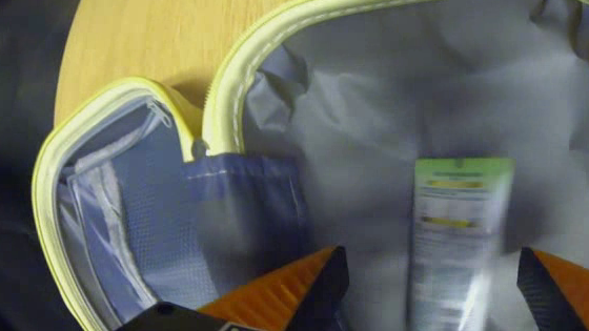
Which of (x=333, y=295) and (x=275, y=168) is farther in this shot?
(x=275, y=168)

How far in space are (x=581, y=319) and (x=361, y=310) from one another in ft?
0.449

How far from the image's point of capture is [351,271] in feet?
0.633

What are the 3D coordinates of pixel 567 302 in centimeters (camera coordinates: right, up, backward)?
(8.2, -5.9, -7.8)

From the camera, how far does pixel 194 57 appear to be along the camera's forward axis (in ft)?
0.911

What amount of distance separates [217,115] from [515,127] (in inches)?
6.53

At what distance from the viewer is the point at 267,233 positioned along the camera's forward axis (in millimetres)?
165

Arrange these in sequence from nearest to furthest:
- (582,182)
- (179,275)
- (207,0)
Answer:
1. (582,182)
2. (179,275)
3. (207,0)

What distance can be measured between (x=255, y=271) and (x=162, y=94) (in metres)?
0.118

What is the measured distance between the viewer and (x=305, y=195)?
0.206 meters

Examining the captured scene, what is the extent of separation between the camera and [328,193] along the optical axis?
0.667 ft

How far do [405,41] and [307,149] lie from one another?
3.74 inches

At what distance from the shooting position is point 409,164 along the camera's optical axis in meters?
0.186

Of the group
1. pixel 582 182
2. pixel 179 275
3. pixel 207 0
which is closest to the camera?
pixel 582 182

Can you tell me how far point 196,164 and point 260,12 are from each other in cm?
16.6

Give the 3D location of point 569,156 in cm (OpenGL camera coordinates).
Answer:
(15.5, 0.1, -14.6)

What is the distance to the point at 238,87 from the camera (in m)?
0.170

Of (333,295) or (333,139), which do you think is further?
(333,139)

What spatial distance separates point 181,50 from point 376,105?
0.196 metres

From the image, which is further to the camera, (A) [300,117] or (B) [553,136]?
(A) [300,117]

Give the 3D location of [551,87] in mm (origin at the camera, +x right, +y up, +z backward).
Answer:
(149, 50, -150)

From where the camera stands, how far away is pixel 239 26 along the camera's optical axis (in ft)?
0.858

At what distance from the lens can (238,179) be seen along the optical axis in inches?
6.36
